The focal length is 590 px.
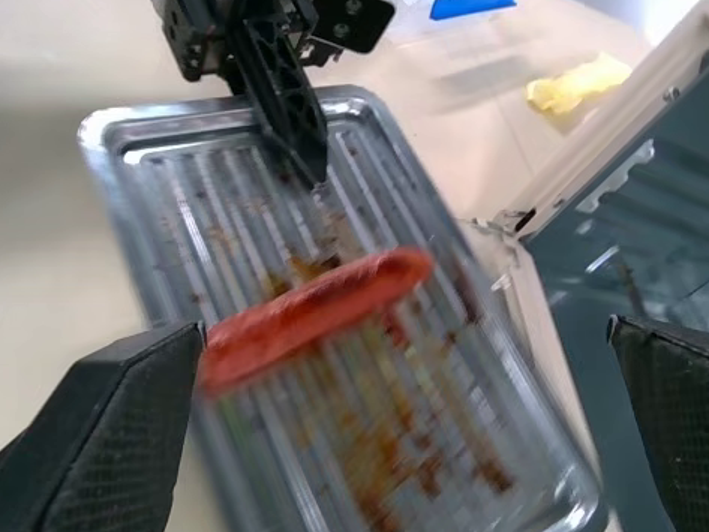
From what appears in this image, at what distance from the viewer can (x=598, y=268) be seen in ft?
1.225

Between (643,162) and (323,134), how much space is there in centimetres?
17.5

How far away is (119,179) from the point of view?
216 mm

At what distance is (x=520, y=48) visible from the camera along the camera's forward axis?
617 millimetres

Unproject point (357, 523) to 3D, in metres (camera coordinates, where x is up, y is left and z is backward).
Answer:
(-0.084, -0.001, -0.190)

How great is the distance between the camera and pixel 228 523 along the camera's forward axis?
175 mm

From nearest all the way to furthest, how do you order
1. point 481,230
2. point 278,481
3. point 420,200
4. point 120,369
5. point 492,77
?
1. point 120,369
2. point 278,481
3. point 420,200
4. point 481,230
5. point 492,77

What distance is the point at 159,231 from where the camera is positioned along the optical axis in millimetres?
213

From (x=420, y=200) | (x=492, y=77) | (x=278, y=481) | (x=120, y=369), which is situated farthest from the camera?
(x=492, y=77)

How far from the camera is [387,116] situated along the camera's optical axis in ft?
0.907

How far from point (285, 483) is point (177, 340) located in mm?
114

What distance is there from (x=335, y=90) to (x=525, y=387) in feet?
0.504

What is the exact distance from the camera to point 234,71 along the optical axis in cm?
26.1

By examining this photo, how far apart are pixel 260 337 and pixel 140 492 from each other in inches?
5.02

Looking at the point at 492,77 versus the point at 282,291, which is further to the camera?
the point at 492,77

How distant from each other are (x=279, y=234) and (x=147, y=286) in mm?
53

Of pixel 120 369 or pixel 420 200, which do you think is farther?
pixel 420 200

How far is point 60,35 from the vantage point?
33.2cm

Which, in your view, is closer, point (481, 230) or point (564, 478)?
point (564, 478)

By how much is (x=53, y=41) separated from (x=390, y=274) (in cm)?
23.8

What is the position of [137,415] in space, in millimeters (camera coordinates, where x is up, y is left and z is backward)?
(-19, 27, -75)

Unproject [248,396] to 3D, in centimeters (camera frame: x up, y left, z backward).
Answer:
(-4.4, 3.6, -20.0)

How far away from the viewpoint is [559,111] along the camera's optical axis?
55.3 centimetres
